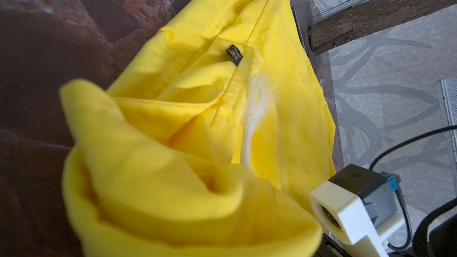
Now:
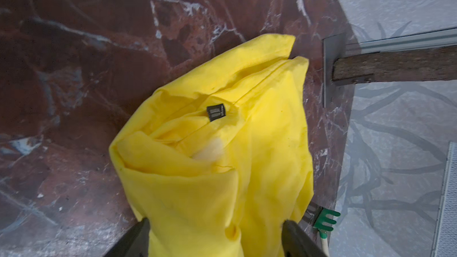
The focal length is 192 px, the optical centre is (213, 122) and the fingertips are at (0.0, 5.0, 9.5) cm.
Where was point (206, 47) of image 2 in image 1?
[162, 11]
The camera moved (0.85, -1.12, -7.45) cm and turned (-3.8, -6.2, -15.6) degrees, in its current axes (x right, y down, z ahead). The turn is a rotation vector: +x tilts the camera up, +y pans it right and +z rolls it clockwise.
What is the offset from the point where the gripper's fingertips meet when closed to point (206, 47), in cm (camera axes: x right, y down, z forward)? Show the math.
Same point in image 1: (162, 11)
Lens distortion: small
Corrected for the turn = (162, 11) rotated by (3.8, 6.2, 15.6) degrees = (216, -12)
Parallax in y = -12 - 47 = -59 px
Pixels from centre = -12 - 122 = -134 px
Depth = (focal length × move down - pixels from centre × move ahead) / parallax = (192 × (-1.12) - (-134) × (-7.45)) / (-59) = (-215.04 - 998.3) / (-59) = -1213.34 / (-59) = 20.6 cm
Right of the camera ≈ -0.8 cm
Down from the camera ≈ -7.5 cm
Offset = (right, down, depth) - fingertips = (-0.8, -7.5, 20.6) - (0.0, 5.0, 9.5) = (-0.8, -12.5, 11.1) cm
Between the fingers? no
